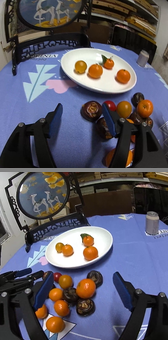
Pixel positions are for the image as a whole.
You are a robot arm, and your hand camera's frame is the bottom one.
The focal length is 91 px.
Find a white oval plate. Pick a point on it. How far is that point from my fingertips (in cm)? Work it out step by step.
Where the fingertips would meet: at (83, 273), depth ≈ 12.9 cm
White oval plate: at (106, 237), depth ≈ 33.4 cm
Ahead = object depth - fingertip depth = 33.4 - 12.9 = 20.5 cm
Right of the fingertips ≈ 8.9 cm
Down from the fingertips ≈ -7.7 cm
Total distance = sqrt(ahead^2 + right^2 + down^2) = sqrt(20.5^2 + 8.9^2 + (-7.7)^2) = 23.6 cm
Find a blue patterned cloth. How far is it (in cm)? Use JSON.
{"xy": [149, 267], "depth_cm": 20.0}
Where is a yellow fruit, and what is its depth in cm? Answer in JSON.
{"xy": [65, 281], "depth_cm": 20.7}
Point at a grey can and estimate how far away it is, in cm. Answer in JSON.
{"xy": [152, 223], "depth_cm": 27.9}
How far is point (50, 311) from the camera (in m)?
0.17
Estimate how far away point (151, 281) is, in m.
0.17
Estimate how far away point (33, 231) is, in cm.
47.9
